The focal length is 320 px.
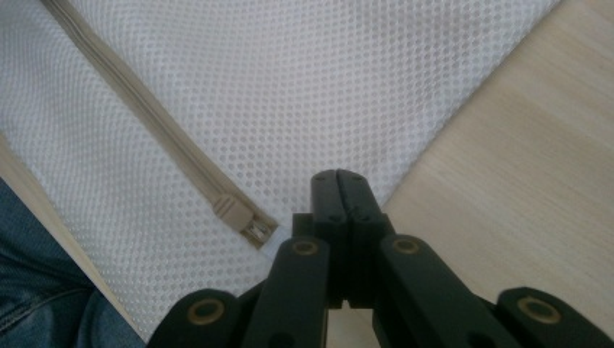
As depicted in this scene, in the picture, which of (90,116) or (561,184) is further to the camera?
(90,116)

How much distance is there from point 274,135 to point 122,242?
0.274 feet

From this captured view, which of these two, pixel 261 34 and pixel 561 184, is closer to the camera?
pixel 561 184

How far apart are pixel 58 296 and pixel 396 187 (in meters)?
0.256

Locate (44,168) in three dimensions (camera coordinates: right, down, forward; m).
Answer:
(-0.134, -0.002, 0.159)

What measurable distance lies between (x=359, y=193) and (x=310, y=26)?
0.105m

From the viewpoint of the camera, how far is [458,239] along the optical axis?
131mm

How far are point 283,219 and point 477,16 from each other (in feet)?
0.404

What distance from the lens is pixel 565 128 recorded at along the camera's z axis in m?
0.131

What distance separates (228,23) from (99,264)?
0.431 feet

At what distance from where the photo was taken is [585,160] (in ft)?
0.420

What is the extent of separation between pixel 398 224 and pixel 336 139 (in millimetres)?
46

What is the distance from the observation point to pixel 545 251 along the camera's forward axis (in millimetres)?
125

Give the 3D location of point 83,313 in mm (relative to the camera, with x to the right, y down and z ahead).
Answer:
(-168, 106, 236)

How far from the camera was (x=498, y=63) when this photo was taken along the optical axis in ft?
0.444

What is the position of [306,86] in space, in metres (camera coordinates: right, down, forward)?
(0.000, -0.041, 0.149)

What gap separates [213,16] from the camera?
163 millimetres

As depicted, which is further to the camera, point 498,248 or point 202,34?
point 202,34

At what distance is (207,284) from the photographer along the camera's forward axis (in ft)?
0.414

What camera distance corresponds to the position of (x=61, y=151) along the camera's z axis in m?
0.159

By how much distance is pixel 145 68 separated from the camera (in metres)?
0.157
